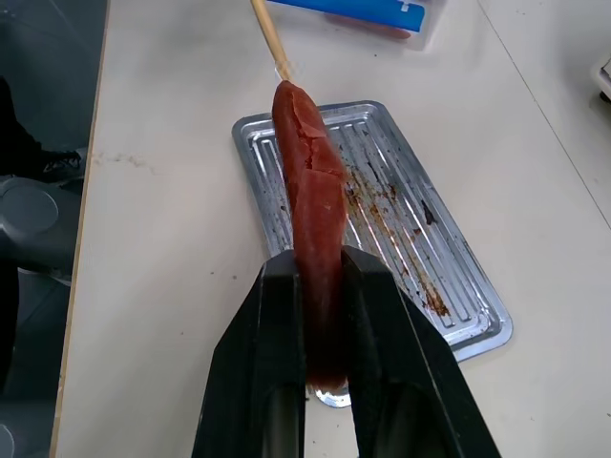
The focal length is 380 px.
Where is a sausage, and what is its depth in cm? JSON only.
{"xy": [315, 172], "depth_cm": 9.5}
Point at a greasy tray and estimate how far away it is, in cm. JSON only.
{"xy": [399, 221], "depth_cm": 28.4}
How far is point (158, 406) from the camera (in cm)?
21.8
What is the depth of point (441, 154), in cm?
31.8
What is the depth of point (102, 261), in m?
0.25
